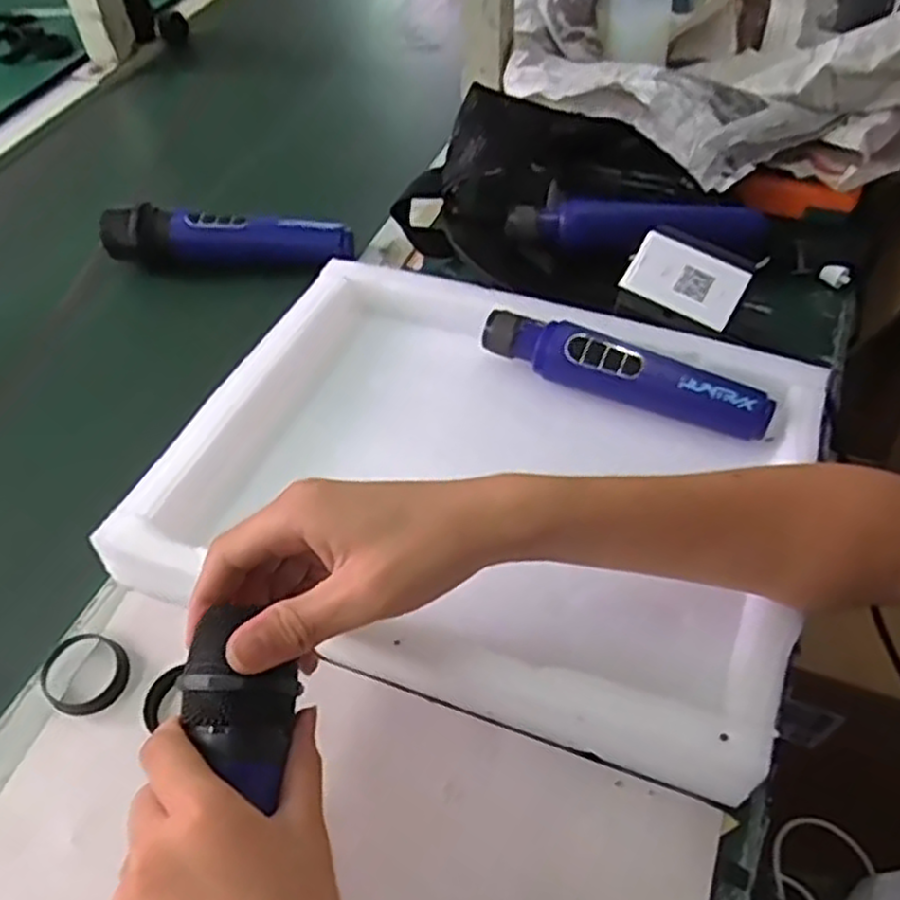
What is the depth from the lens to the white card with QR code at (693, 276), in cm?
53.0
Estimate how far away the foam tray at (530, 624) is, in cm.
45.5
